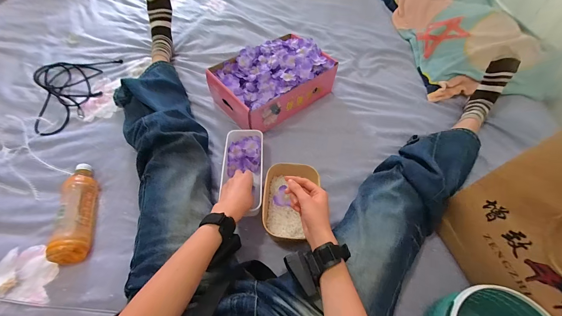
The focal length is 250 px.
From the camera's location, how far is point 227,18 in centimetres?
98.4

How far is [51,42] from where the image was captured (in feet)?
2.76

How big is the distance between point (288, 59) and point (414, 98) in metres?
0.42

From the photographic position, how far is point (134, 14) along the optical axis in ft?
3.19

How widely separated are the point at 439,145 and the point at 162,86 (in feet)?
2.39

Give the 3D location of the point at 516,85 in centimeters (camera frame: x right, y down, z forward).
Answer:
(77.4, -23.6, 82.4)

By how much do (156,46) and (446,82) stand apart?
36.46 inches

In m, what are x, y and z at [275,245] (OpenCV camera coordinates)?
(-0.011, 0.186, 0.535)

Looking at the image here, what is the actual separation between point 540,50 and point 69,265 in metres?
1.36

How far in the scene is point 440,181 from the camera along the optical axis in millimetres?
503

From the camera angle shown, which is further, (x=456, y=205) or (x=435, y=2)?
(x=435, y=2)

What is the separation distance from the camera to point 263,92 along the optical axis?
69.5cm

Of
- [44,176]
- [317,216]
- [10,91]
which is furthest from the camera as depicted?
[10,91]

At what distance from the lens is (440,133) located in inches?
25.64

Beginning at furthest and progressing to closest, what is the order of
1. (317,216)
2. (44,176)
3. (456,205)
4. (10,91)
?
1. (10,91)
2. (44,176)
3. (456,205)
4. (317,216)

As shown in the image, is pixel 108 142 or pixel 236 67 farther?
pixel 236 67

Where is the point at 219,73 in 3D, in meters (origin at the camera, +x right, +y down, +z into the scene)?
(-0.171, -0.235, 0.699)

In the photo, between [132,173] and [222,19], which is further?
[222,19]

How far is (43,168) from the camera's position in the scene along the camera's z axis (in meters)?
0.59

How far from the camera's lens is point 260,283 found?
403 millimetres

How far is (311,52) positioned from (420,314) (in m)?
0.66

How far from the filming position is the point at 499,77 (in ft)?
2.21

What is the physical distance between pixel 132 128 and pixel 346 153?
0.54 meters
